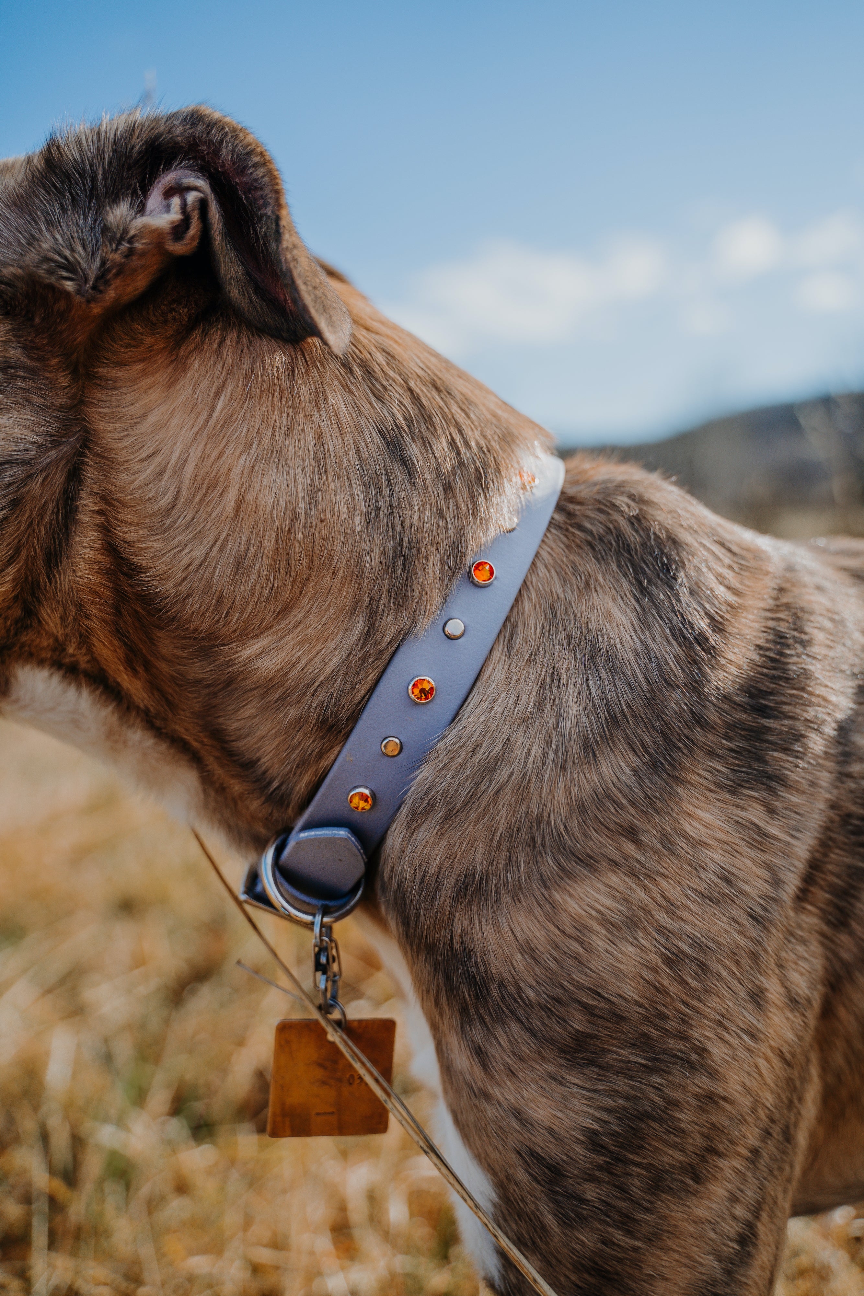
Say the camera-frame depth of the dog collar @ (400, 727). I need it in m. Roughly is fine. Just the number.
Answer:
0.26
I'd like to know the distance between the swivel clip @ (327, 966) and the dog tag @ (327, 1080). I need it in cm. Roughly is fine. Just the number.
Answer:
5
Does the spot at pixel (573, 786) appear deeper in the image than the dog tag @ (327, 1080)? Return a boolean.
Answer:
False
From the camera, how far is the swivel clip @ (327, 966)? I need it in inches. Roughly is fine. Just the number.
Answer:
11
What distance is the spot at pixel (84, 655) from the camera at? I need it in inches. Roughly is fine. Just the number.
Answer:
11
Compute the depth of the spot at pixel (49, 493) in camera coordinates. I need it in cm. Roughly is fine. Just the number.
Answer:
27
